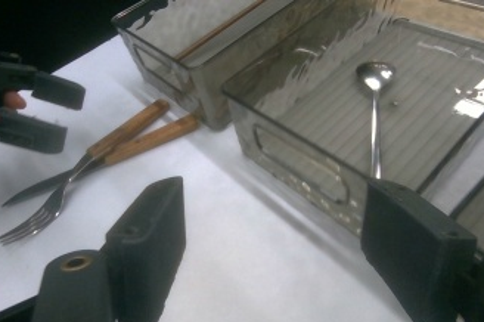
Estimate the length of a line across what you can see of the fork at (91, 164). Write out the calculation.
Actual size ~ 19.4 cm
Endpoints: (10, 243), (158, 100)
Size in pixels = sqrt((158 - 10)**2 + (243 - 100)**2) = 206 px
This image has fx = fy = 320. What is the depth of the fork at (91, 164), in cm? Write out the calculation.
Depth = focal length * actual size / size in pixels = 320 * 19.4 / 206 = 30.1 cm
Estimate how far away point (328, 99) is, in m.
0.317
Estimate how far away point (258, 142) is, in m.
0.251
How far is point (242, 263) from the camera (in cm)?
23.9
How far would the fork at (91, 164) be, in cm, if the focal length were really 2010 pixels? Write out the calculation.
Depth = focal length * actual size / size in pixels = 2010 * 19.4 / 206 = 189.3 cm
